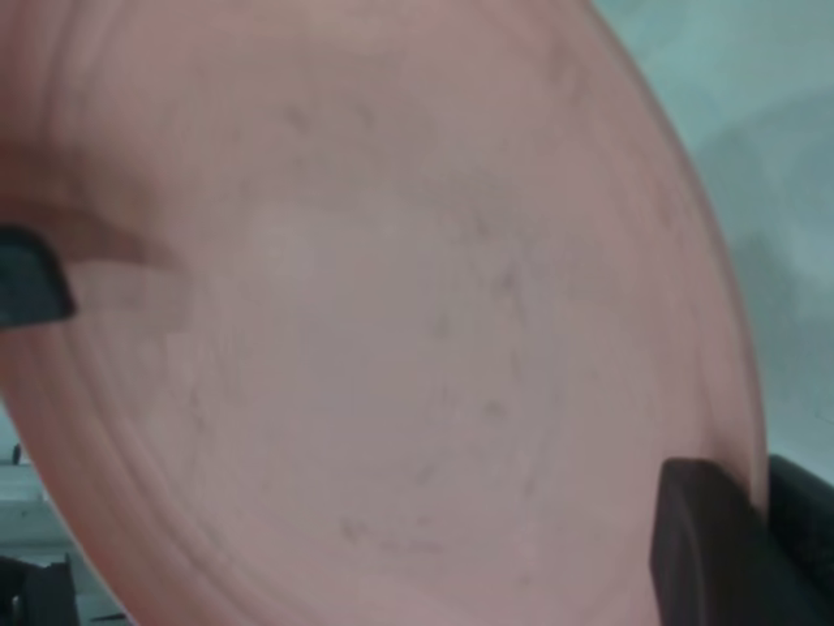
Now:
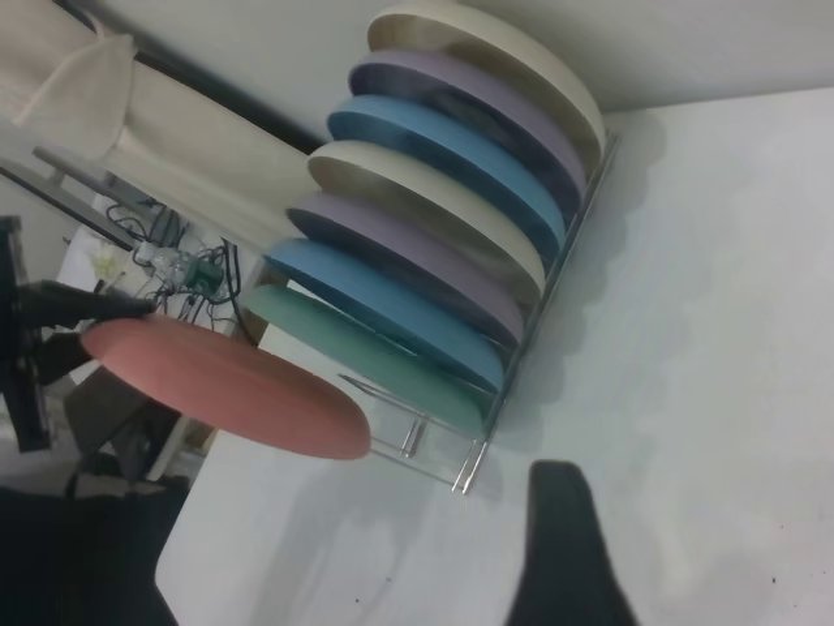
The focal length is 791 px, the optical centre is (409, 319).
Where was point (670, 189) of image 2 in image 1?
out of view
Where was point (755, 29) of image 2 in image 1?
out of view
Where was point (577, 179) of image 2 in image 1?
out of view
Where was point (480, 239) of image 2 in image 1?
out of view
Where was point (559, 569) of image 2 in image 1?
on the gripper
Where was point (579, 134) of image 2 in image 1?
out of view
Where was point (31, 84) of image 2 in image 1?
out of view
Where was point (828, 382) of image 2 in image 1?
out of view
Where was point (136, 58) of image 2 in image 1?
out of view
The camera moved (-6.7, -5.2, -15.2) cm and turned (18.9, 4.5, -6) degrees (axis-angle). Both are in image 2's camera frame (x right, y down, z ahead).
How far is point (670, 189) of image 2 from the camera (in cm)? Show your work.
Match in image 1: out of view, so can't triangulate
Depth ≈ 56.5 cm
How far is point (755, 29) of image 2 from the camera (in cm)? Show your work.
Match in image 1: out of view, so can't triangulate
Depth ≈ 48.5 cm
